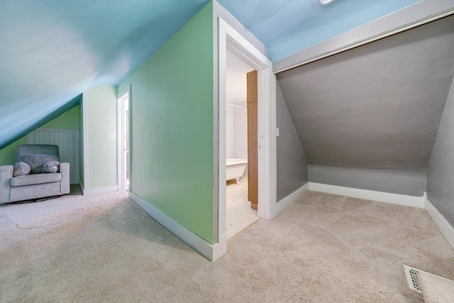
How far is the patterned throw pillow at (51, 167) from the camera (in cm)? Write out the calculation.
Opposite edges: (42, 166), (59, 166)
Actual size ≈ 29.2 cm
Size in the image = 59 - 42 = 17 px
Focal length ≈ 160 px
Depth = focal length × actual size / size in the image = 160 × 29.2 / 17 = 274.8 cm
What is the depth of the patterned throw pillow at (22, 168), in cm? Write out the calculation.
Opposite edges: (13, 169), (30, 169)
Actual size ≈ 27.8 cm
Size in the image = 30 - 13 = 17 px
Depth = focal length × actual size / size in the image = 160 × 27.8 / 17 = 261.6 cm
